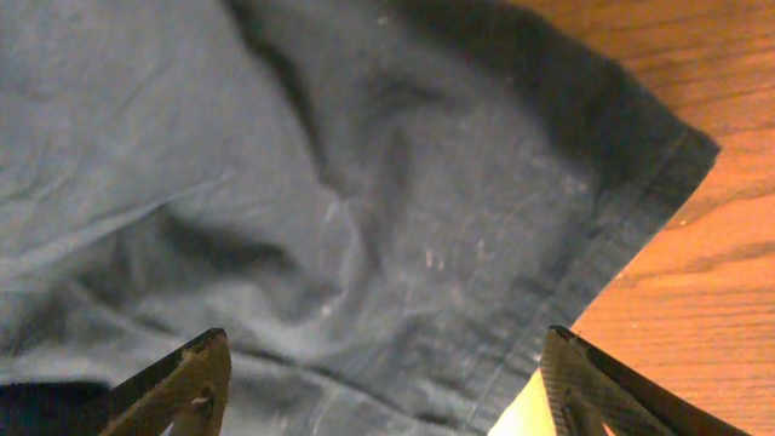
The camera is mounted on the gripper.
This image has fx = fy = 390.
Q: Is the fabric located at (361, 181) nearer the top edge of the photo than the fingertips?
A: yes
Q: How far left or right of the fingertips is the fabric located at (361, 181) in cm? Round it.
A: left: 1 cm
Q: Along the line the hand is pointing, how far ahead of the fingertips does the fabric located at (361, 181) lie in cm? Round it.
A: 8 cm
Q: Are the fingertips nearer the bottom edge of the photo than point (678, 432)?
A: no
